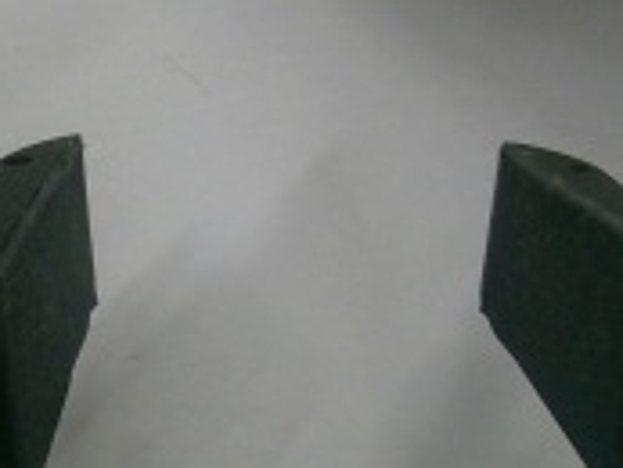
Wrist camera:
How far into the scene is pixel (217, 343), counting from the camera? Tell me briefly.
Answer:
The distance from the camera to pixel (217, 343) is 13 centimeters.
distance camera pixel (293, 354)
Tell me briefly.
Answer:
The distance between the lens and pixel (293, 354) is 13 centimeters.
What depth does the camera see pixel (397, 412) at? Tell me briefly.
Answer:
The estimated depth of pixel (397, 412) from the camera is 13 centimeters.
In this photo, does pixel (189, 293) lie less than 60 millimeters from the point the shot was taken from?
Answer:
No.
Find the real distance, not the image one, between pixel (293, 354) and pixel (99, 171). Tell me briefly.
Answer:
The actual distance between pixel (293, 354) and pixel (99, 171) is close to 5 centimeters.
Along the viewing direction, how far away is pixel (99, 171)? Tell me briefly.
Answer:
Along the camera's viewing axis, pixel (99, 171) is 14 centimeters out.
